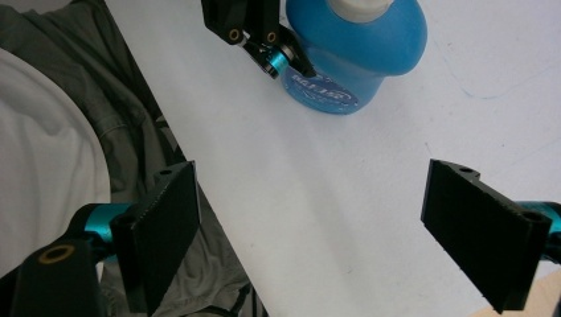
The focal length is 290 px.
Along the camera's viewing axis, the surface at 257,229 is 31.1 cm out.
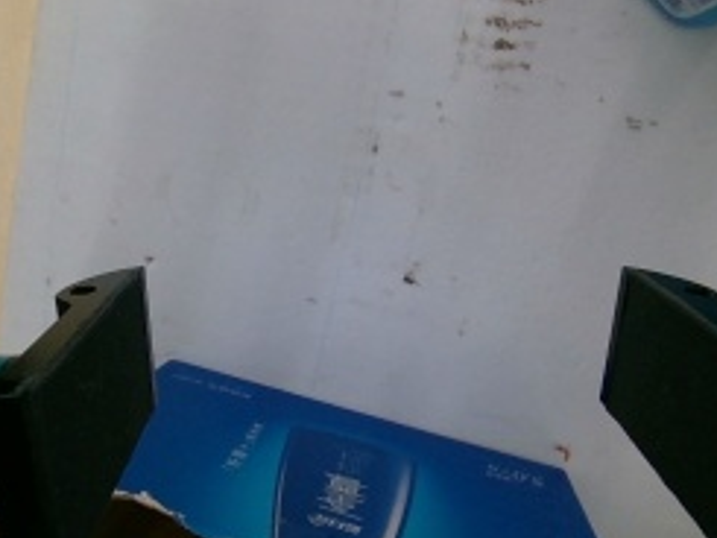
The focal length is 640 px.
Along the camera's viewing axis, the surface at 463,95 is 35.0 cm out.
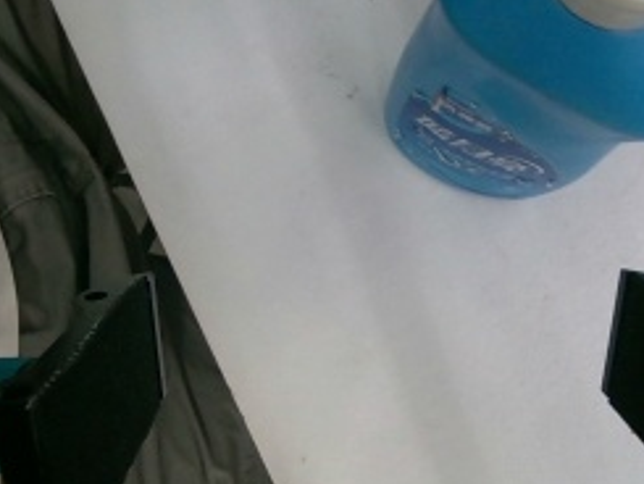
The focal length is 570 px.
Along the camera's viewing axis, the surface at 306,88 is 30.0 cm out.
